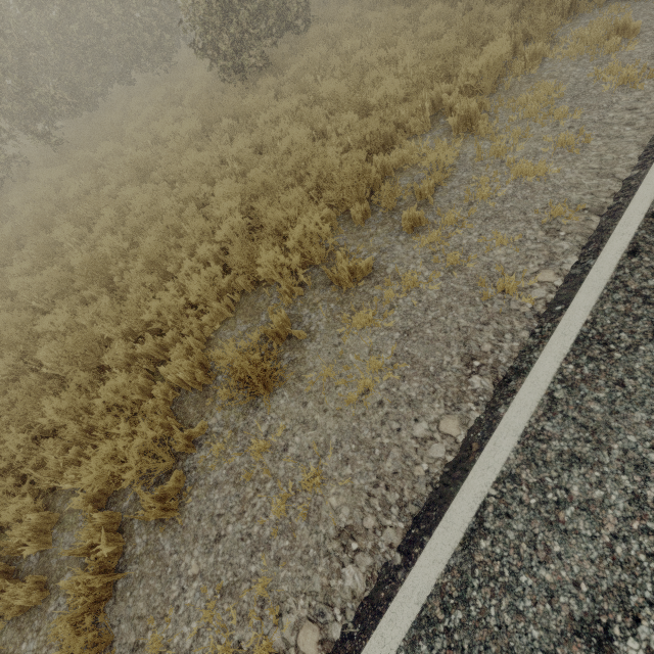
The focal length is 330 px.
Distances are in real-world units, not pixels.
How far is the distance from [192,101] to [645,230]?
13.3 m

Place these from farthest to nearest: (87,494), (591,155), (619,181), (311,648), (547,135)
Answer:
(547,135) → (591,155) → (619,181) → (87,494) → (311,648)

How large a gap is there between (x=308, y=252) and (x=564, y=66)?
5.76 m

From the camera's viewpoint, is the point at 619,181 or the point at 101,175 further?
the point at 101,175

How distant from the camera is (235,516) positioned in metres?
3.15

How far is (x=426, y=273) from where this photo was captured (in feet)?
13.4

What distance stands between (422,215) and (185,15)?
1021 cm

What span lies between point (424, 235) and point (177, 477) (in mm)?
4147

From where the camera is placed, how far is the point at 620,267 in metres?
3.17

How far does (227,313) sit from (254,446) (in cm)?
223

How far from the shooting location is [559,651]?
6.28ft

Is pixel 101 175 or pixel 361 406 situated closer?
pixel 361 406

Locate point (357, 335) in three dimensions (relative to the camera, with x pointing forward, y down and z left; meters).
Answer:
(3.89, 0.10, -0.36)

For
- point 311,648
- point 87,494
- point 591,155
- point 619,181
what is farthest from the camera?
point 591,155

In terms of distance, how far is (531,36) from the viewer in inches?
266

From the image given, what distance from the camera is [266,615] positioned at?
2.63 meters

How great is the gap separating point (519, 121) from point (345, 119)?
129 inches

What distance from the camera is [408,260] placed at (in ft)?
14.2

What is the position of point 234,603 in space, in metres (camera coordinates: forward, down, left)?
(2.70, 2.28, 0.76)

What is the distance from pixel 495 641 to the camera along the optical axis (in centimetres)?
203

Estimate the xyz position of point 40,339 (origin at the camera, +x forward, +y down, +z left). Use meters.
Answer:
(5.80, 0.23, 5.08)

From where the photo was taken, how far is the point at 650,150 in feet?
13.0

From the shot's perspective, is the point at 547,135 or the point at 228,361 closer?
the point at 228,361
